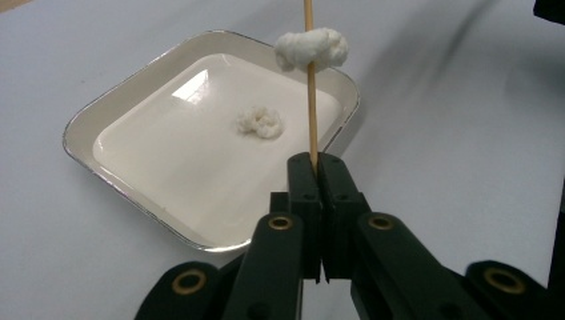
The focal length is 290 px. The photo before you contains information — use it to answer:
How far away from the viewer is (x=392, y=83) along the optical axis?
0.226 meters

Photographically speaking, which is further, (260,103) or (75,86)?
(75,86)

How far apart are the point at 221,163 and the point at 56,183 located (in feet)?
0.337

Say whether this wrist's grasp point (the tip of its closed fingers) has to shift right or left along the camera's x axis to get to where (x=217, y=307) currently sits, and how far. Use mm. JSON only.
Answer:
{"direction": "left", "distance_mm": 22}

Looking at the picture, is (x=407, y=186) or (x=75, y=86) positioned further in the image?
(x=75, y=86)

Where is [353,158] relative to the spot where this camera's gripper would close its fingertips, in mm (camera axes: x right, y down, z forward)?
(35, -9, 70)

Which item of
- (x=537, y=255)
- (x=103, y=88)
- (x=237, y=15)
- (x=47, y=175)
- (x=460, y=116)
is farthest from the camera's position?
(x=237, y=15)

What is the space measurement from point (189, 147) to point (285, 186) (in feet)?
0.227

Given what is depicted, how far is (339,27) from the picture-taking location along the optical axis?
0.904 feet

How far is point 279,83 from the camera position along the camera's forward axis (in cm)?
22.4

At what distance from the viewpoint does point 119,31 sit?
0.917 feet

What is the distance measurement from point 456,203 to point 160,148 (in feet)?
0.601

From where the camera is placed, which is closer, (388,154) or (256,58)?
(388,154)

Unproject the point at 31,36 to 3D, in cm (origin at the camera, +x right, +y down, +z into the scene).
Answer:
(-24.2, -11.9, 27.6)

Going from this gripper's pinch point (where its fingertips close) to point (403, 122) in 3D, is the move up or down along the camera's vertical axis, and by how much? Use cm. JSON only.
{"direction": "up", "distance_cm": 3.4}

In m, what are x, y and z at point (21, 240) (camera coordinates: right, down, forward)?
(-0.141, 0.044, 0.156)

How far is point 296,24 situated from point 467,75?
15.7 cm

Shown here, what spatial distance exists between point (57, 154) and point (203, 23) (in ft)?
0.578

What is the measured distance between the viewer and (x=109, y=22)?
0.952 ft

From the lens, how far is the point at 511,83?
0.726 feet

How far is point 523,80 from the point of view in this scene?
223mm

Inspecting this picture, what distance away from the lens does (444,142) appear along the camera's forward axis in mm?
190

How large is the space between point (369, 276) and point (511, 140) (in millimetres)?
184

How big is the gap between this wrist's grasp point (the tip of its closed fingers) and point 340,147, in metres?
0.082

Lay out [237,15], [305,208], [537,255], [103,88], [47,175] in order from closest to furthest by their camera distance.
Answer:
[305,208]
[537,255]
[47,175]
[103,88]
[237,15]

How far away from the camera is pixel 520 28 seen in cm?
26.5

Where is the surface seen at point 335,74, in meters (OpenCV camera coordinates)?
(0.037, -0.062, 0.206)
